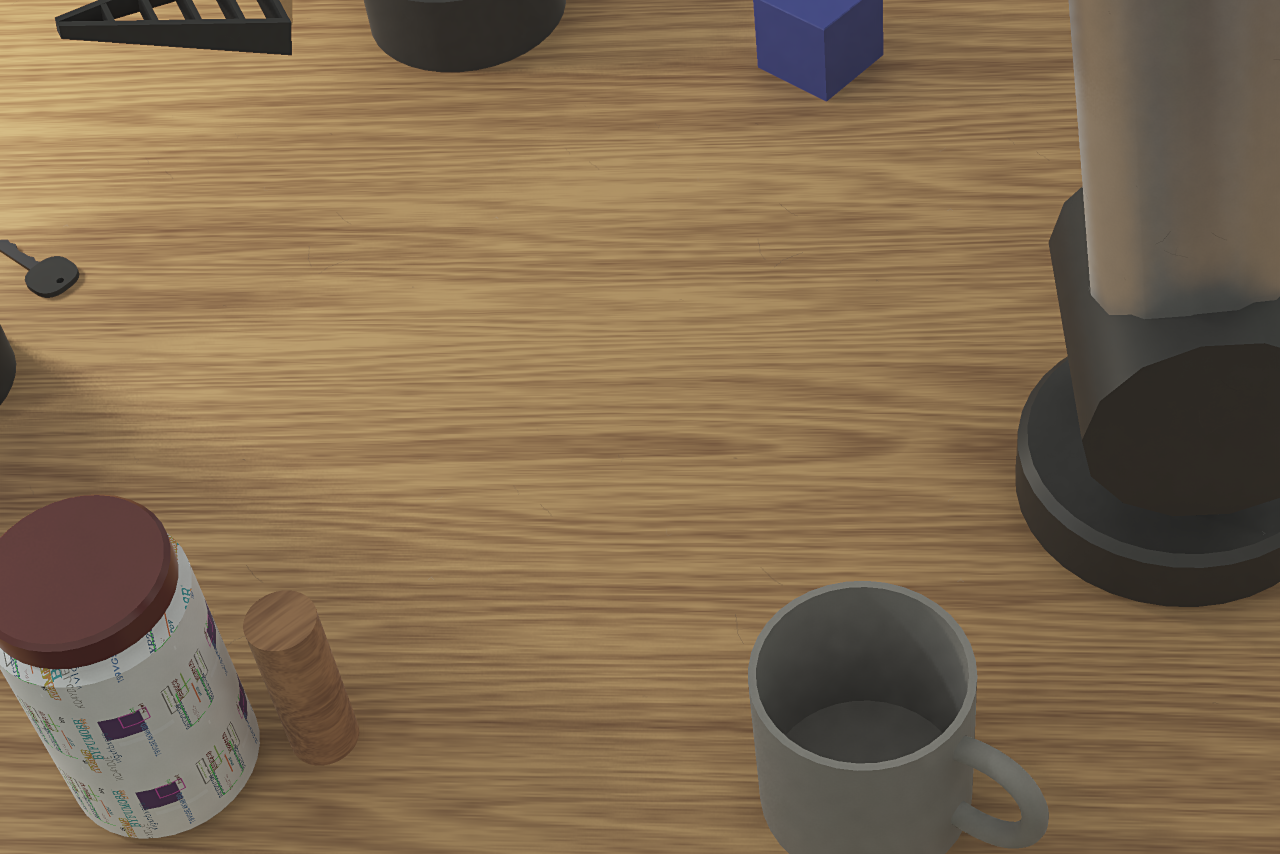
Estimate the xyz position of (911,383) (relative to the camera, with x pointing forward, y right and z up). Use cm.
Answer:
(96.2, 12.7, 2.0)

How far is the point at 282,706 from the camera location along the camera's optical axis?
82.5cm

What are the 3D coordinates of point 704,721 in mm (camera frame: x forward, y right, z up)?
(850, 27, -121)

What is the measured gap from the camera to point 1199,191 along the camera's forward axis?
0.723 meters

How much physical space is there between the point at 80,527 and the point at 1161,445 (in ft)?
1.359

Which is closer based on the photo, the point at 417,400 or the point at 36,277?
the point at 417,400

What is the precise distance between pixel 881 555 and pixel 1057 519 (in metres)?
0.080

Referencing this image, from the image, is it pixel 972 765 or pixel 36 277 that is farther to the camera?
pixel 36 277

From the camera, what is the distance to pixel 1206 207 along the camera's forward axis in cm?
72.8

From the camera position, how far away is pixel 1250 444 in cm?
79.9

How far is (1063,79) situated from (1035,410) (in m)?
0.268

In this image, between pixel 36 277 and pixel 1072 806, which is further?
pixel 36 277

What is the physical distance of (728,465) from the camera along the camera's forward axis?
940 mm

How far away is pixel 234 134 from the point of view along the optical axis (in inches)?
44.49

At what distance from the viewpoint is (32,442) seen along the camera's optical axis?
99.2cm

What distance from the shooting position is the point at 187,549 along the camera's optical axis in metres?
0.939

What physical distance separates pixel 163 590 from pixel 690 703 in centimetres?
22.7
